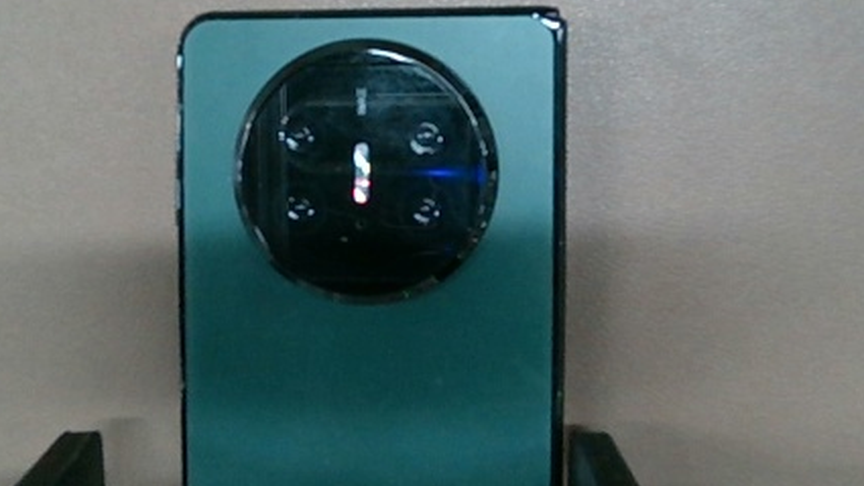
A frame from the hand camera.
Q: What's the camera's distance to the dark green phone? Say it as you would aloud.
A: Fourteen centimetres.
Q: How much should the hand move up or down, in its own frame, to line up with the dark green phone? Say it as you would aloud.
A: Up three centimetres.
